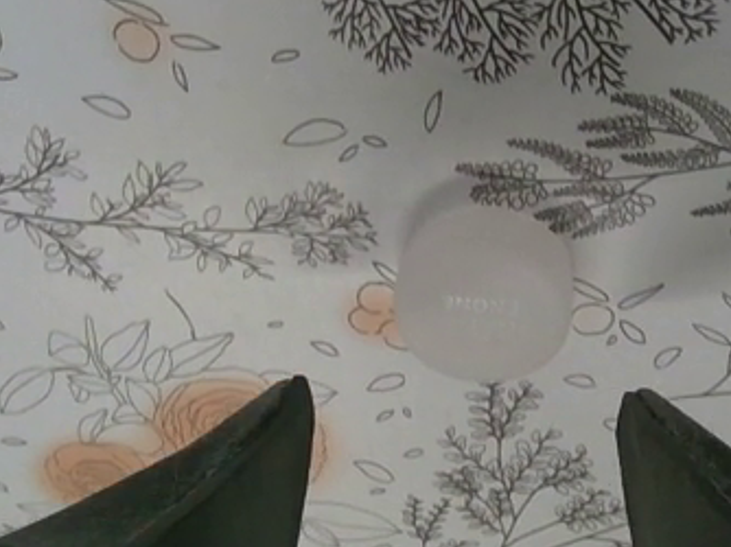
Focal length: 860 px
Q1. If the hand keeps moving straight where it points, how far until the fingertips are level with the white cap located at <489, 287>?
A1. approximately 0.023m

